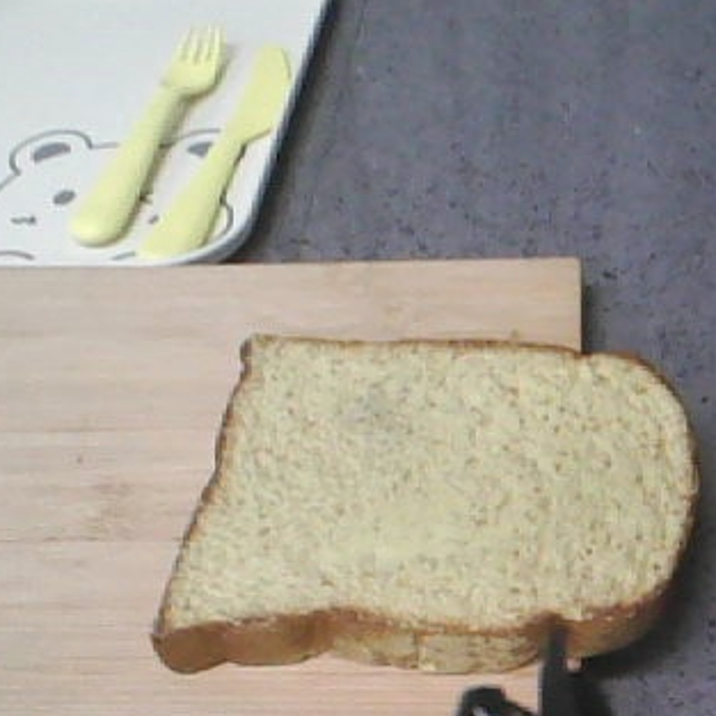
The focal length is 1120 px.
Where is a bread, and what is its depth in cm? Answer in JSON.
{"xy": [419, 504], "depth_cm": 31.7}
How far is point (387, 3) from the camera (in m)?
0.580
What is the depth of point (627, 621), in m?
0.288
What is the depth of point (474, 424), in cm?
33.5
